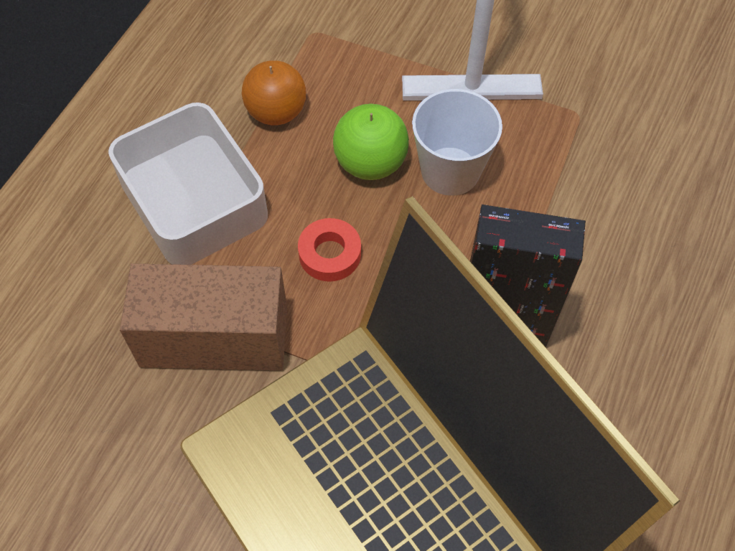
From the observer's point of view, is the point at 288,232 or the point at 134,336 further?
the point at 288,232

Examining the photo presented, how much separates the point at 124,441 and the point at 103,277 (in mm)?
182

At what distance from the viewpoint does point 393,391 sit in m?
0.894

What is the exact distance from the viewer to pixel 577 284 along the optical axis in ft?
3.177

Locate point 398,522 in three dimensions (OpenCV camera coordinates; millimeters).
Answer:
(28, 220, 835)

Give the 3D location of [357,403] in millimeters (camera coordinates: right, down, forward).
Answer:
(-9, 121, 888)

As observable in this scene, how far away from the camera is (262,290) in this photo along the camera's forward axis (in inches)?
33.94

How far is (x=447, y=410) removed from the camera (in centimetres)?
85.4

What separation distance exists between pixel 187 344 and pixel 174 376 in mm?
66

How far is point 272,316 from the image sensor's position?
85.0 centimetres

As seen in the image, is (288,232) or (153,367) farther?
(288,232)

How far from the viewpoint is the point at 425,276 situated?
0.798 m

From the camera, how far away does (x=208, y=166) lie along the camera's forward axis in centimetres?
103.0

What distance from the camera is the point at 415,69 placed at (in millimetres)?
1102

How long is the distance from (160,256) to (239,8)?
1.165 feet

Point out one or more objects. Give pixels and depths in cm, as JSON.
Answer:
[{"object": "box", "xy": [205, 316], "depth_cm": 84.9}, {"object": "laptop", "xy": [427, 431], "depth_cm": 87.5}]

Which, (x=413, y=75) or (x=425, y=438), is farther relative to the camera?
(x=413, y=75)

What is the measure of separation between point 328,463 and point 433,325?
0.165 m
